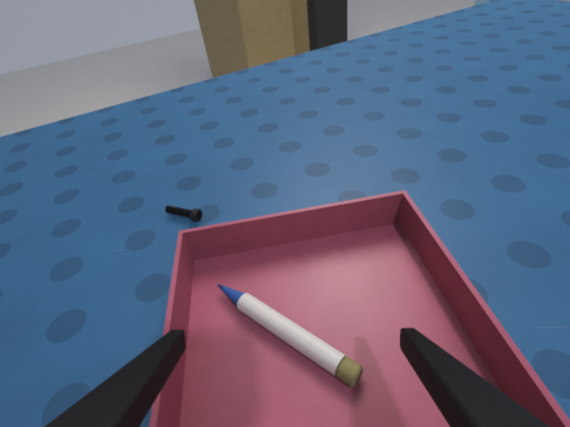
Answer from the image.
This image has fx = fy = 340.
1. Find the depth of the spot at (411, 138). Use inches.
12.0 inches.
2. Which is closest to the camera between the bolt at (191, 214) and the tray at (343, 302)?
The tray.
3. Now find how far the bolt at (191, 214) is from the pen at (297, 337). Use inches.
5.0 inches.
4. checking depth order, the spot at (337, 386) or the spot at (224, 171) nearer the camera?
The spot at (337, 386).
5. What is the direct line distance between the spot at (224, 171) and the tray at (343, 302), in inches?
6.6 inches.
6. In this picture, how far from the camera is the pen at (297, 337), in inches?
6.2 inches.
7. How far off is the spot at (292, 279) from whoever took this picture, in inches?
7.7 inches.
